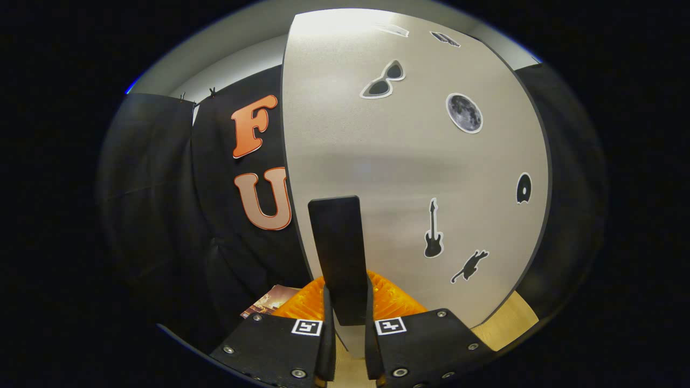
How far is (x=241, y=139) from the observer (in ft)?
2.129

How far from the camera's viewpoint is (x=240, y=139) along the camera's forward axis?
650mm

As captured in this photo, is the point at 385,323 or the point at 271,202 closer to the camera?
the point at 385,323

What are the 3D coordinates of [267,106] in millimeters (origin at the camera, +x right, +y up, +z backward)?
(-363, 476, -613)

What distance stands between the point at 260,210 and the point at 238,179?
201 mm

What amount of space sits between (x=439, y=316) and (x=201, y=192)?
3.562ft

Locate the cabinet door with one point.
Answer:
(409,172)

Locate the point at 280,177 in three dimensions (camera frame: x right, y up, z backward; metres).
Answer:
(-0.274, 0.106, -0.651)

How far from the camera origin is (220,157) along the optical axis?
68.0cm

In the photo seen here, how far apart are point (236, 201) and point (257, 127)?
39.6cm

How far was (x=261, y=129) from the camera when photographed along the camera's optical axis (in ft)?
2.080

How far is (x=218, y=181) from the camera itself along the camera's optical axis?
701mm

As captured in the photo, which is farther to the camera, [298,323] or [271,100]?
[271,100]

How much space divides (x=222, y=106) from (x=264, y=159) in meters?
0.519

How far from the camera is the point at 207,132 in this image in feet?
2.163

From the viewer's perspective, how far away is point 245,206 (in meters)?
0.701

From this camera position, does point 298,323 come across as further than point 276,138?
No

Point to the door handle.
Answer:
[338, 258]

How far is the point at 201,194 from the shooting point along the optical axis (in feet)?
2.343
